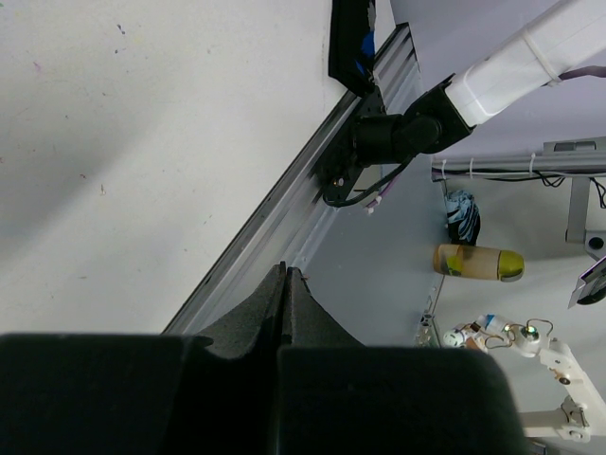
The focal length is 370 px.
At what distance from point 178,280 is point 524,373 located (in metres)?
0.95

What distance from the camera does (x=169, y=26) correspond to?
10.84 inches

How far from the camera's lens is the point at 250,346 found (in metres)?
0.07

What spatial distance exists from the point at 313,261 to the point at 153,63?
26.9 centimetres

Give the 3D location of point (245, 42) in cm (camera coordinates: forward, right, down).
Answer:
(33.8, -5.1, -17.2)

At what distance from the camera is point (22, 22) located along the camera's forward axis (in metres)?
0.20

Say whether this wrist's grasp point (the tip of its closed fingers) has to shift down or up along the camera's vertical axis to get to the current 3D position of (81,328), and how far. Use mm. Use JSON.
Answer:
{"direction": "down", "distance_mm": 46}

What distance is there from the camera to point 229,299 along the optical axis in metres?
0.34

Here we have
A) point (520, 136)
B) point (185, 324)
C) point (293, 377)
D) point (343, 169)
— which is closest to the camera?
point (293, 377)

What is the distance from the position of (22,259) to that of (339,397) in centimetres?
24.2

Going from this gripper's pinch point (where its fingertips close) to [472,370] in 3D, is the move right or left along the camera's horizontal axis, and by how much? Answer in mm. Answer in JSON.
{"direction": "right", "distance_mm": 21}

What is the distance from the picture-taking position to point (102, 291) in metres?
0.25

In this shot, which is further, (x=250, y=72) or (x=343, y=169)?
(x=343, y=169)

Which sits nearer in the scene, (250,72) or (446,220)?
(250,72)

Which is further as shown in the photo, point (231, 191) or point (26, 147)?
point (231, 191)

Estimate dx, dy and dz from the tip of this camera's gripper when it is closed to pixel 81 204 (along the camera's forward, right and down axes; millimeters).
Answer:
(85, -134, -34)

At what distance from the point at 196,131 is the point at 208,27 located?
8.7 cm

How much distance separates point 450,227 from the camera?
2.996 feet

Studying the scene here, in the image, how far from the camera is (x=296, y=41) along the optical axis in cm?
39.9

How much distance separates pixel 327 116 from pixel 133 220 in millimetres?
279

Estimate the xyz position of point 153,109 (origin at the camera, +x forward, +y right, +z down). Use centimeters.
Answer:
(26.9, -10.8, -8.8)

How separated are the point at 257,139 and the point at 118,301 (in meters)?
0.19

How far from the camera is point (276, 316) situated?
0.09 metres

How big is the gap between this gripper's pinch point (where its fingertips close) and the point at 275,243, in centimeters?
24.0

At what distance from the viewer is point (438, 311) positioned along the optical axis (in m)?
0.94

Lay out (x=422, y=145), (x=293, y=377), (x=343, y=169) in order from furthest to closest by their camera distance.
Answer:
(x=343, y=169) > (x=422, y=145) > (x=293, y=377)

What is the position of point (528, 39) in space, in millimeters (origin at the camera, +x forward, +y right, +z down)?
(331, 205, -172)
